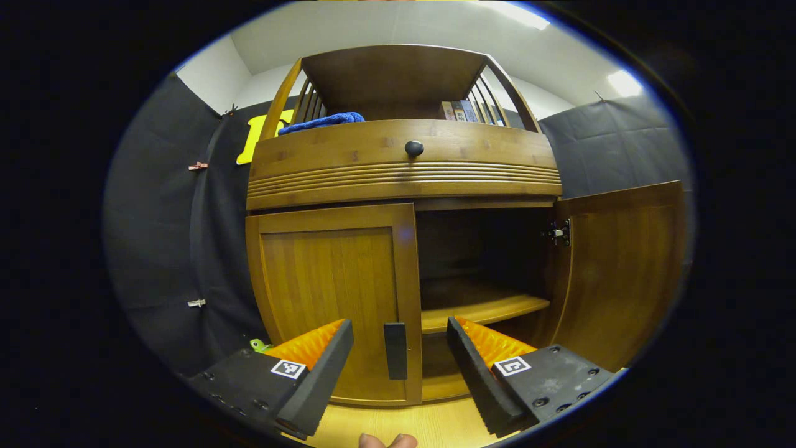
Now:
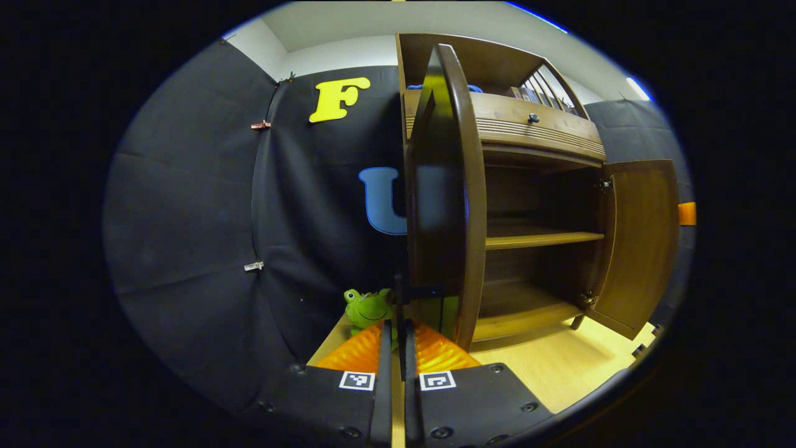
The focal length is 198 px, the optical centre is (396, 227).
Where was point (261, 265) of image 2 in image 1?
[202, 302]
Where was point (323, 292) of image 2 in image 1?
[259, 331]
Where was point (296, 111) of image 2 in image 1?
[228, 151]
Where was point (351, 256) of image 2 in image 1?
hidden
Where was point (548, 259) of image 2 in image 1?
hidden
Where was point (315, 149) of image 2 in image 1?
[239, 192]
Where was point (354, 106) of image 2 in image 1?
hidden
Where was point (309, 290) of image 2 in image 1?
[247, 329]
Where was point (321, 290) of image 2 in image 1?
[257, 329]
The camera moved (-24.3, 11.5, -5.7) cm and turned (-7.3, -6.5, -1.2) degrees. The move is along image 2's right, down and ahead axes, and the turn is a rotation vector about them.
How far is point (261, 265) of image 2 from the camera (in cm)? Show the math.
In image 1: (202, 302)
Lens distortion: too large to triangulate
Estimated depth ~ 71.5 cm
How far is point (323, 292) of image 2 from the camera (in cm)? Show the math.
In image 1: (259, 331)
Lens distortion: too large to triangulate
Estimated depth ~ 84.4 cm
